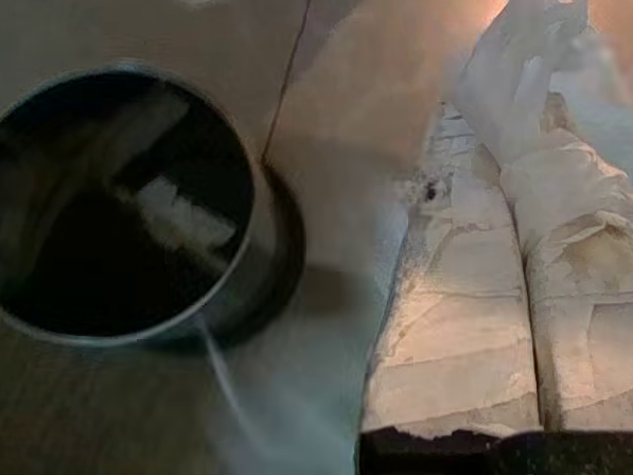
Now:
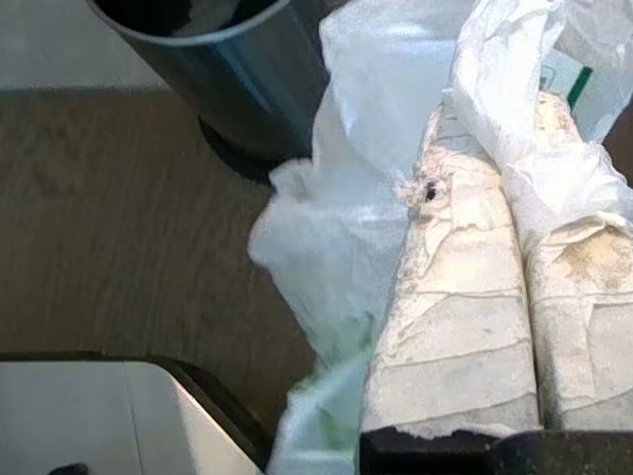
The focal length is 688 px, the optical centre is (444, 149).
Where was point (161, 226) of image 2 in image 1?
[16, 368]
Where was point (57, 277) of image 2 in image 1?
out of view
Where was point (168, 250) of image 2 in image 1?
[17, 398]
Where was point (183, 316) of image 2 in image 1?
out of view
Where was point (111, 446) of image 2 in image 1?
out of view
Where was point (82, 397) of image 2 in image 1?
out of view
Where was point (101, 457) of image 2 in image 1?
out of view
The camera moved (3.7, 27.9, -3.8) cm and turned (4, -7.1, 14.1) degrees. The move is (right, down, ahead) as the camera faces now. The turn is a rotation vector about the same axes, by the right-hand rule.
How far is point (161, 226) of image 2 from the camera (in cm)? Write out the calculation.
Match in image 1: (16, 368)
Lens distortion: small
Corrected for the turn = (16, 368) rotated by (-4, 7.1, -14.1) degrees = (183, 492)
Parallax in y = 492 - 226 = 266 px
Pixels from centre = 492 - 149 = 343 px
Depth = (focal length · move down - pixels from centre · move ahead) / parallax = (688 · 27.9 - 343 · (-3.8)) / 266 = (19195.2 - (-1303.4)) / 266 = 20498.6 / 266 = 77.1 cm
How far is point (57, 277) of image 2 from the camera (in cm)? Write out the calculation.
Match in image 1: out of view, so can't triangulate
Depth by eye ≈ 75.4 cm
